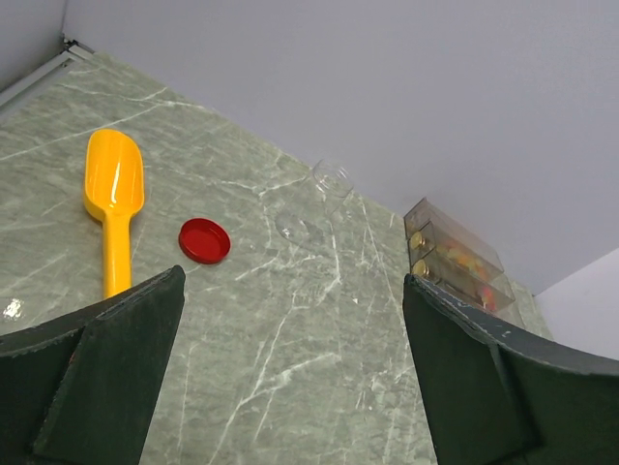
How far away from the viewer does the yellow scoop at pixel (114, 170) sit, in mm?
409 mm.
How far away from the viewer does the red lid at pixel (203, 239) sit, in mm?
483 mm.
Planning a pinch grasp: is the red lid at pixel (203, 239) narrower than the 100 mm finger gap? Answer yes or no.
Yes.
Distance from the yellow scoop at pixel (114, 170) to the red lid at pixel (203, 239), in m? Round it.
0.13 m.
